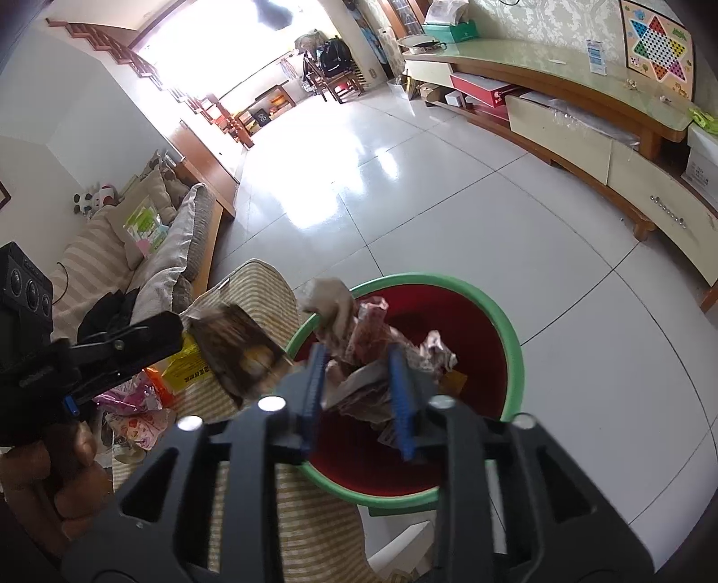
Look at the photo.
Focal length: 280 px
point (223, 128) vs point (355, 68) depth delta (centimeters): 65.8
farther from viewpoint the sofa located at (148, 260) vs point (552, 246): sofa located at (148, 260)
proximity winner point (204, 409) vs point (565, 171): point (204, 409)
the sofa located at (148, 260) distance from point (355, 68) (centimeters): 252.2
